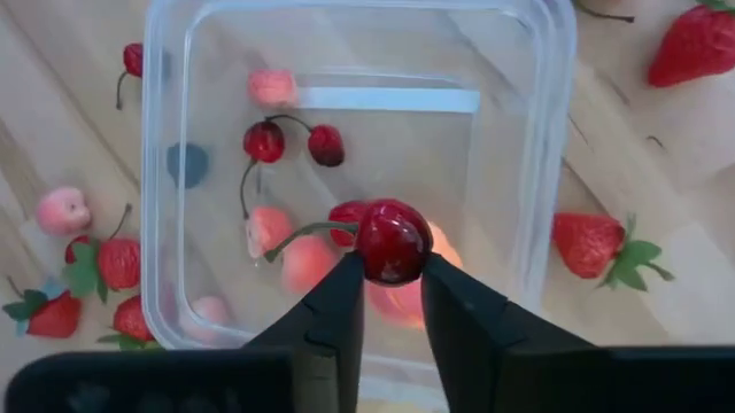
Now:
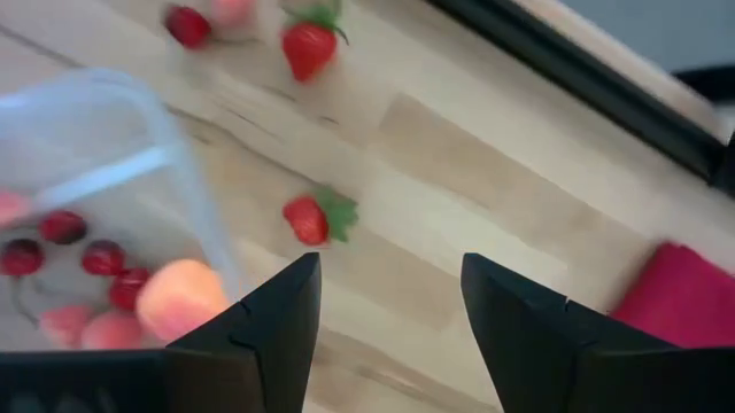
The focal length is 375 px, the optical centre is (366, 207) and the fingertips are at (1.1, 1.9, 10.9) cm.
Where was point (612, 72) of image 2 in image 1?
out of view
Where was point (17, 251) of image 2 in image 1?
[266, 135]
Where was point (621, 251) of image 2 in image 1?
out of view
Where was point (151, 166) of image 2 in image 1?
[450, 109]
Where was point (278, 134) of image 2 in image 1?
[587, 133]
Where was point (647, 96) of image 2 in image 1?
out of view
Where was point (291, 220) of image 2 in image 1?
[565, 238]
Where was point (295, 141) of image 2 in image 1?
[603, 152]
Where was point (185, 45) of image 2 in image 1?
out of view
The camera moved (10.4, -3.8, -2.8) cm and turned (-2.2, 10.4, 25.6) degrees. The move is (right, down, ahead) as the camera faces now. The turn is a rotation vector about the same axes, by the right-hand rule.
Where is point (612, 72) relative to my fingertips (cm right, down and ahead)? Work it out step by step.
Same point in image 1: out of view, so can't triangulate
Depth by eye: about 22.1 cm
Right of the camera: about 14.7 cm
Down from the camera: about -8.1 cm
From the fingertips = (right, down, depth) - fingertips = (14.7, -8.1, 22.1) - (1.1, 1.9, 10.9) = (13.6, -10.0, 11.2) cm
If I closed now, would that point be between the fingertips? no
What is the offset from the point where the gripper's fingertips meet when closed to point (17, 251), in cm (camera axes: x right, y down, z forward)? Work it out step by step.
Same point in image 1: (266, 135)
Lens distortion: small
Corrected for the turn = (266, 135) rotated by (2.2, -10.4, -25.6) degrees = (163, 185)
Parallax in x = 163 - 17 = 146 px
Pixels from centre = 163 - 366 = -203 px
Depth = (focal length * move right - pixels from centre * move ahead) / parallax = (375 * 10.4 - (-203) * (-2.8)) / 146 = (3900 - 568.4) / 146 = 3331.6 / 146 = 22.8 cm
Right of the camera: about -21.5 cm
Down from the camera: about 2.7 cm
From the fingertips = (right, down, depth) - fingertips = (-21.5, 2.7, 22.8) - (1.1, 1.9, 10.9) = (-22.6, 0.8, 11.9) cm
If I closed now, would that point be between the fingertips? no
